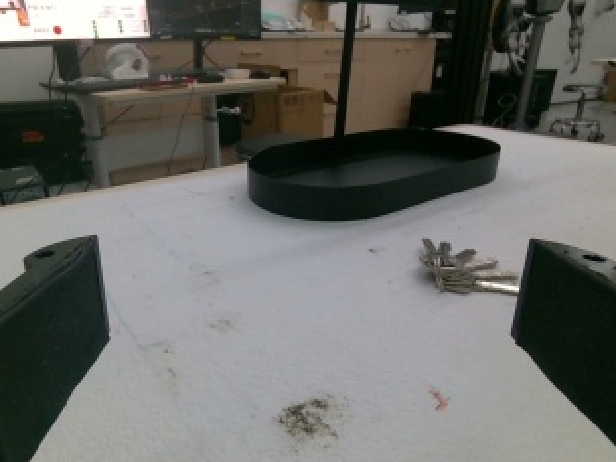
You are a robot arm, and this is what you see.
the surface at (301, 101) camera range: 2.2 m.
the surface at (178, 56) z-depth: 2.2 m.
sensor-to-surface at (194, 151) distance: 2.1 m.
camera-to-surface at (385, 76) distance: 3.2 m.
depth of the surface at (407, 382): 0.2 m.
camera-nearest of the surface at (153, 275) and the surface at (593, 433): The surface at (593, 433).
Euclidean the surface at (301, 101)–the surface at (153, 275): 2.1 m.
